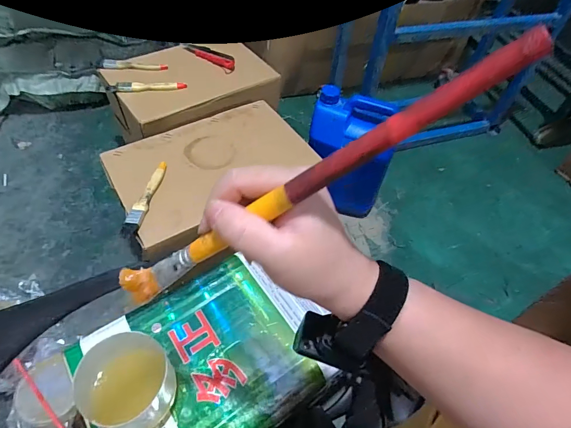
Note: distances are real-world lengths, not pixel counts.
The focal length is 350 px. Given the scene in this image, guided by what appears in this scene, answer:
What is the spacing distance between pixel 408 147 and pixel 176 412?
0.906 m

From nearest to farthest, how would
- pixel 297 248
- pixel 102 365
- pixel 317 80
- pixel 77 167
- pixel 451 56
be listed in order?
1. pixel 297 248
2. pixel 102 365
3. pixel 77 167
4. pixel 317 80
5. pixel 451 56

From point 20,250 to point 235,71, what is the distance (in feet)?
2.092

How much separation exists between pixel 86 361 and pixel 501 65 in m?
0.423

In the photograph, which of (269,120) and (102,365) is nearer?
(102,365)

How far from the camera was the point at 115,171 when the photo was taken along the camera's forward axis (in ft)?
2.052

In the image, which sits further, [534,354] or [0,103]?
[0,103]

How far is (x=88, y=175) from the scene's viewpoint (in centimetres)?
93.4

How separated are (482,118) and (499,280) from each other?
539 millimetres

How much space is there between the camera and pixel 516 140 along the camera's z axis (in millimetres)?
1083

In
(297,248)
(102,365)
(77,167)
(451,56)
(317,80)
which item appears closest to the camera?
(297,248)

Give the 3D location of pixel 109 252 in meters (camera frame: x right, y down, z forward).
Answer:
(-0.399, 0.088, 0.803)

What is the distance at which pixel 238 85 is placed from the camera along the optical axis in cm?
84.6

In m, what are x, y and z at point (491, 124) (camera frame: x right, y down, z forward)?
(0.646, -0.282, 1.096)

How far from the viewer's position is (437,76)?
1.225 metres

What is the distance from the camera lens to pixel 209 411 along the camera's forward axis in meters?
0.418

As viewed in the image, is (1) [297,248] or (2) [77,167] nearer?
(1) [297,248]

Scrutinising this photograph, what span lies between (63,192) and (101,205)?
0.349ft

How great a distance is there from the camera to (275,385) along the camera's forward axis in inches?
17.16

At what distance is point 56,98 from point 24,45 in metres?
0.150

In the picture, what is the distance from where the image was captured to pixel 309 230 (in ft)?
0.668

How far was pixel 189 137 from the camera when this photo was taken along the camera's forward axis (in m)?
0.683

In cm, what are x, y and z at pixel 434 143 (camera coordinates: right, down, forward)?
(43.3, -20.5, 101.7)
